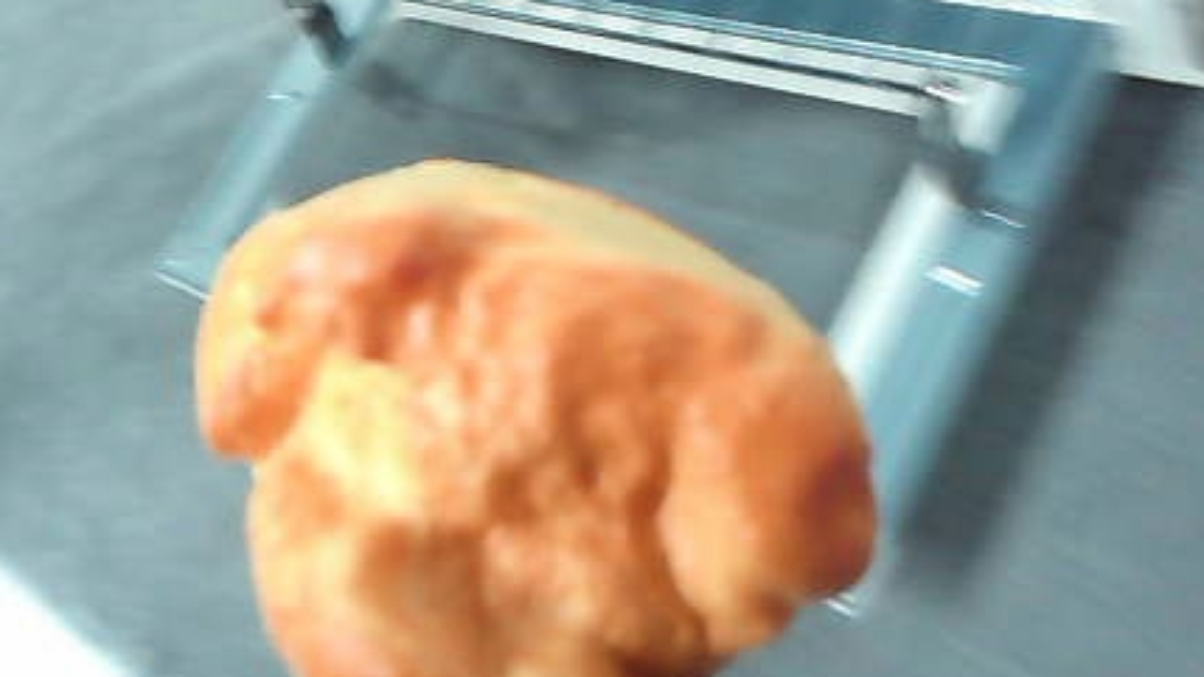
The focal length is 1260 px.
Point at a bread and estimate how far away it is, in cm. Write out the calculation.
Location: (559, 453)
Edge pixels: (259, 226), (712, 671)
Apparent size = √((712 − 259)² + (671 − 226)²) = 635 px
True size ≈ 4.5 cm
Depth = focal length × true size / apparent size = 1260 × 4.5 / 635 = 8.9 cm
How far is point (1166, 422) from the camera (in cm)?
31.5
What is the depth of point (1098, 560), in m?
0.309
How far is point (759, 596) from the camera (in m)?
0.083
